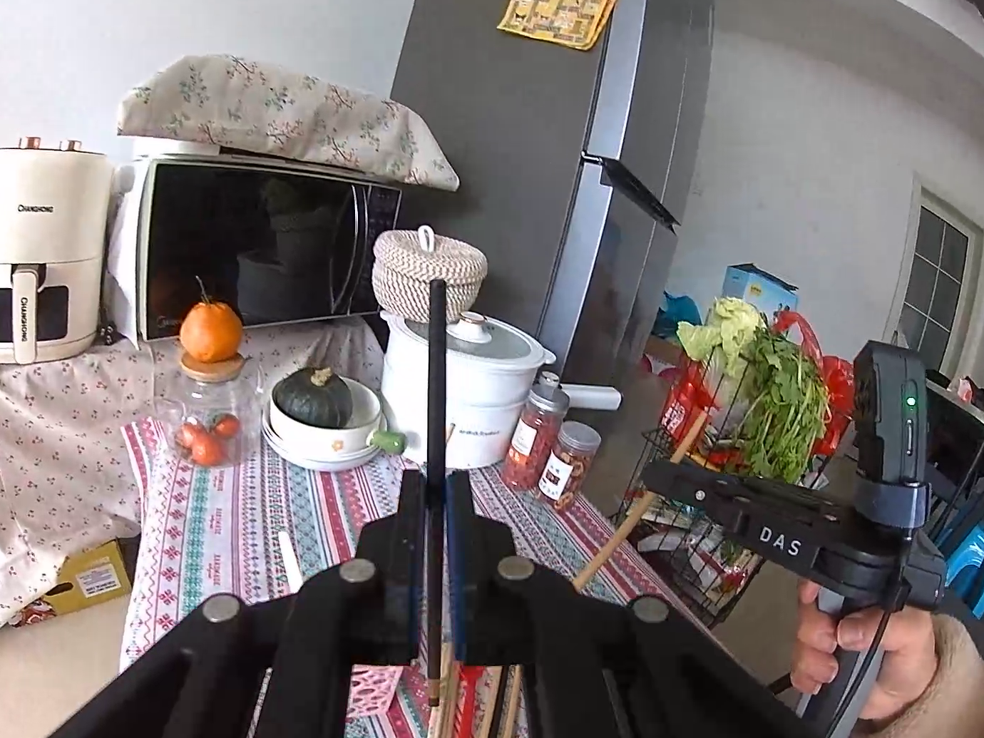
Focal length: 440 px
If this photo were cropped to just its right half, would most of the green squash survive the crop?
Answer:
no
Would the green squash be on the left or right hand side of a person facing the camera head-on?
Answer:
right
